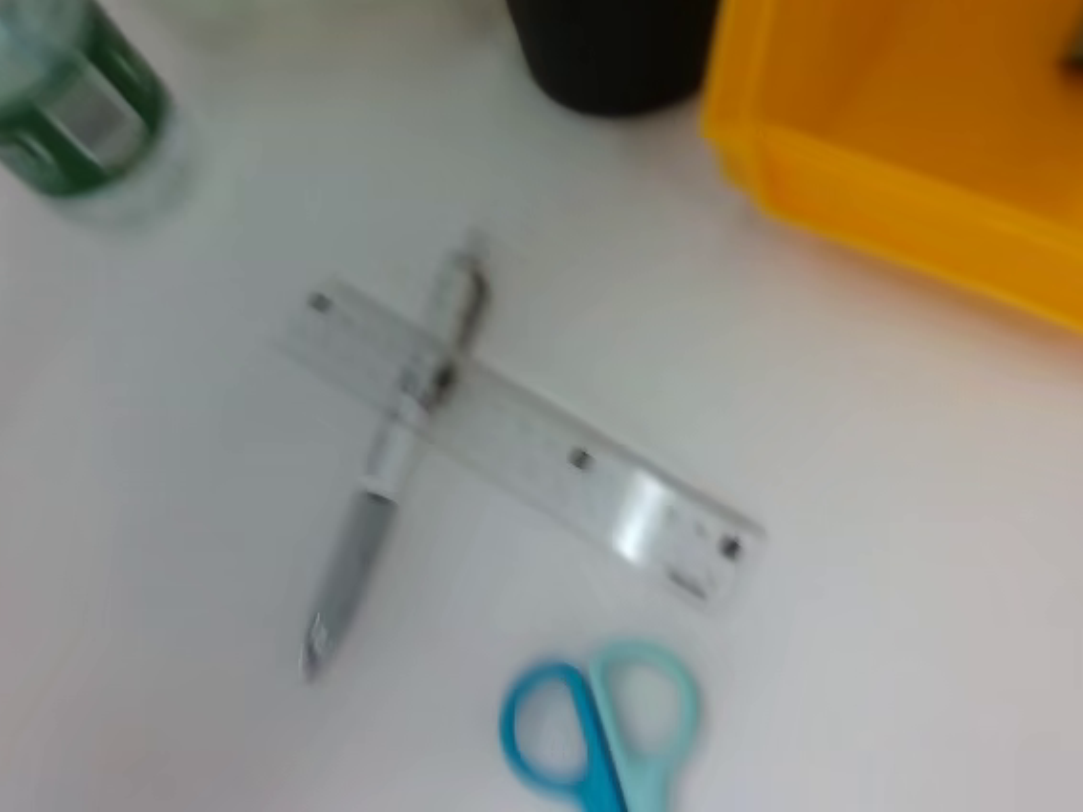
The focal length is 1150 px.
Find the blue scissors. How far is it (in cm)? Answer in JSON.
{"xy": [618, 782], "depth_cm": 29.9}
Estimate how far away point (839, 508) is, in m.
0.319
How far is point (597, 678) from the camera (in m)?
0.311
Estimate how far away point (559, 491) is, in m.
0.338
